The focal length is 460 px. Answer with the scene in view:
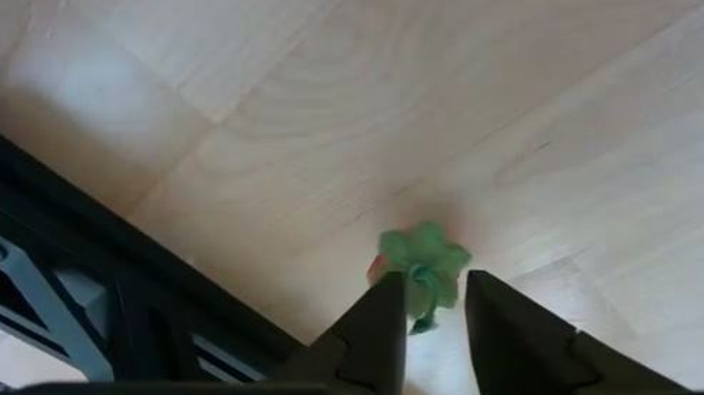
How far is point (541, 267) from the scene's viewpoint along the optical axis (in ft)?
0.414

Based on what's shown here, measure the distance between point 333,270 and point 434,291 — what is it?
3.4 cm

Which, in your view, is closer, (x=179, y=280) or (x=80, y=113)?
(x=80, y=113)

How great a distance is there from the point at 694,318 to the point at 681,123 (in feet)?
0.232

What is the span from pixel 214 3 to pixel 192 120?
30 millimetres

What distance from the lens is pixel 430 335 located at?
0.153 meters

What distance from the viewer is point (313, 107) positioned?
0.107 metres

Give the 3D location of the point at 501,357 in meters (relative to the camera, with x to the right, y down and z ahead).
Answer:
(0.025, 0.027, 0.076)

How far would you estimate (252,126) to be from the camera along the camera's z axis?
11.3cm

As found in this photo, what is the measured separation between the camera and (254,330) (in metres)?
0.156

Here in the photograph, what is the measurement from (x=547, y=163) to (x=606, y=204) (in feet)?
0.065

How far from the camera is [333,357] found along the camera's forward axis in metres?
0.065

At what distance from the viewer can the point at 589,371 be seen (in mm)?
58

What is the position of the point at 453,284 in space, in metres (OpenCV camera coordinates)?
(0.028, 0.024, 0.123)

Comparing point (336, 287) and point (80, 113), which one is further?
point (336, 287)

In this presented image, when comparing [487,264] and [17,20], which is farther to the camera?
[487,264]

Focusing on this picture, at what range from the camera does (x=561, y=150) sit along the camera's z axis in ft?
0.338
